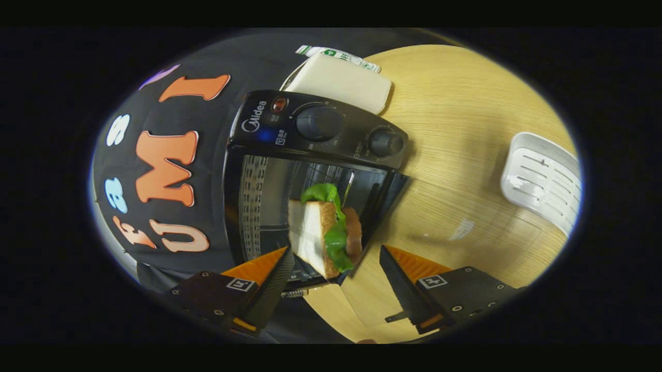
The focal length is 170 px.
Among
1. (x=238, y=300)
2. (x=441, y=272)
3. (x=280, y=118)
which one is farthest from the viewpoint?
(x=280, y=118)

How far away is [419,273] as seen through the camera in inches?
3.52

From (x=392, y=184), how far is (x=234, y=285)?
0.642ft

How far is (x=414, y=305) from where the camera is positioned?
6.3 cm

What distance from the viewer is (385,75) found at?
0.229 m

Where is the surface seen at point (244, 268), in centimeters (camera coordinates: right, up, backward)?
(-6.5, -6.3, -9.8)

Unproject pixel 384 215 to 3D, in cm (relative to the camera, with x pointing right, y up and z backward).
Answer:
(6.6, -3.5, -21.7)

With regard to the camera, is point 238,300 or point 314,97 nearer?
point 238,300

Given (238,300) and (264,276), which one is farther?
(264,276)

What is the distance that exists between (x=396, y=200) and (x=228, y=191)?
0.641 feet

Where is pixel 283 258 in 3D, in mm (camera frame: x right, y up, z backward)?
(-42, -62, -127)

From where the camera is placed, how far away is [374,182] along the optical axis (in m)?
0.202

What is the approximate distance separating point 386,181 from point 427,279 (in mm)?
143

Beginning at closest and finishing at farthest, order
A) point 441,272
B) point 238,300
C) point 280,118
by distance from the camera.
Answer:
point 238,300, point 441,272, point 280,118

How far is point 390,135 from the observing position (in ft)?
0.481

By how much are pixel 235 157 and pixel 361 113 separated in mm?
120

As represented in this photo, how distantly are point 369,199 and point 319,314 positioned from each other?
47.5cm

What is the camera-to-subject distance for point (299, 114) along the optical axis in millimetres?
120

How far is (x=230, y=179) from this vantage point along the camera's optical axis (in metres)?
0.121

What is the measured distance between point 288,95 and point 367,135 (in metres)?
0.084

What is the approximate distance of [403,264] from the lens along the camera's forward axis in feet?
0.348

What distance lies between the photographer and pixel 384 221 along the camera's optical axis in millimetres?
230

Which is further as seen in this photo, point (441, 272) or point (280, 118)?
point (280, 118)
